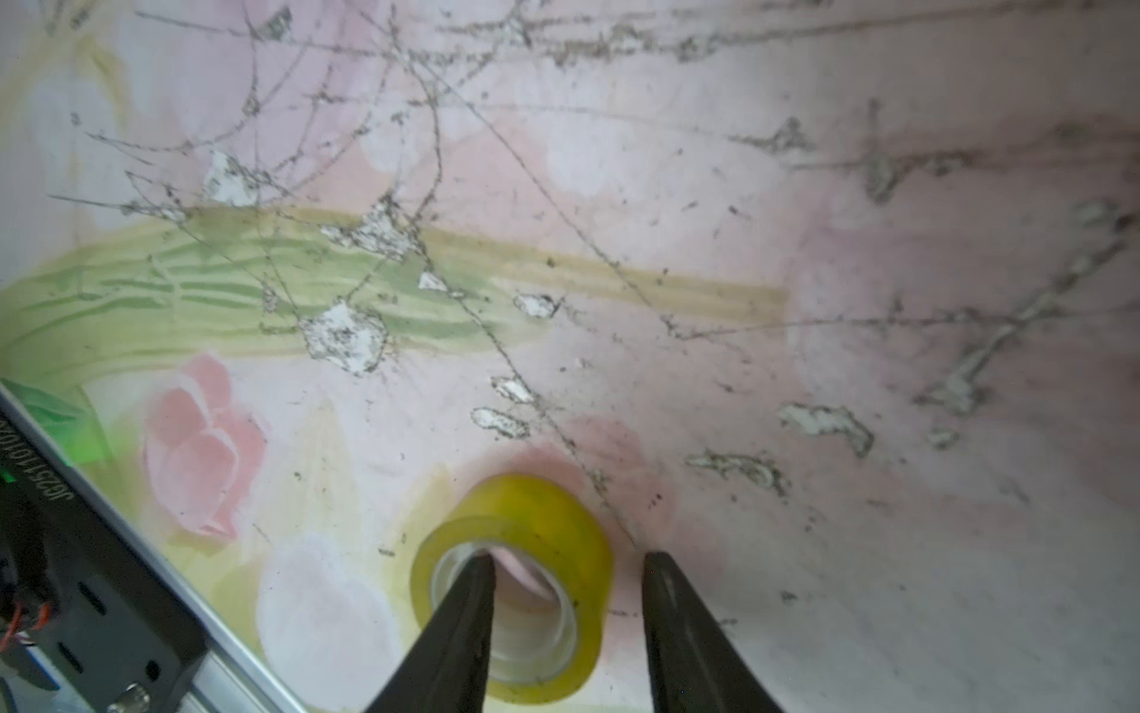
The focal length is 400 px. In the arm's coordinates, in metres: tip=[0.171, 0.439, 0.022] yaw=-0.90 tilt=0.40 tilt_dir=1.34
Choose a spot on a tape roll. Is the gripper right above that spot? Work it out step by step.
Tape roll: at (520, 518)
Spot straight below the gripper: (566, 578)
Gap right in the picture ≈ -0.009 m
Gap up in the picture ≈ 0.016 m
Picture right, in the arm's axes = (cos(yaw), sin(yaw)) = (cos(-0.90), sin(-0.90)) = (0.622, -0.783)
Picture up, in the arm's axes = (-sin(yaw), cos(yaw)) = (0.783, 0.622)
Move = gap right × picture right + gap up × picture up = -0.009 × (0.622, -0.783) + 0.016 × (0.783, 0.622) = (0.007, 0.017) m
Goal = tip + move = (0.171, 0.439) + (0.007, 0.017) = (0.178, 0.456) m
Distance to move = √(0.007² + 0.017²) = 0.018 m
Lined up (within 0.02 m)? 0.018 < 0.02, so yes
